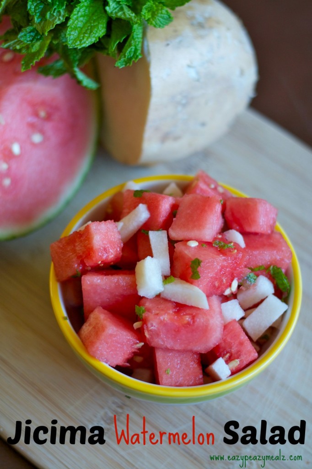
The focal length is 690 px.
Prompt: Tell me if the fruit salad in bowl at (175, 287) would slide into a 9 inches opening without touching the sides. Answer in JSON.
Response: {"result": true}

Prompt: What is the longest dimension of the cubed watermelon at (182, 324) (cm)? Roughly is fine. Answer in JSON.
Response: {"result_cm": 4}

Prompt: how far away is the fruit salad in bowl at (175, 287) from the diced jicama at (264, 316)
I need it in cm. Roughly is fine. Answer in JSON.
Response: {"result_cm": 5}

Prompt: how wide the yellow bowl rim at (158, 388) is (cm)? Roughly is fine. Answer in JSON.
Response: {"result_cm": 11}

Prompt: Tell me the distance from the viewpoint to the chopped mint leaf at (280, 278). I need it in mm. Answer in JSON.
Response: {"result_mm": 349}

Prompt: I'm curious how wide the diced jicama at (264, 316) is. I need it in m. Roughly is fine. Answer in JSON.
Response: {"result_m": 0.01}

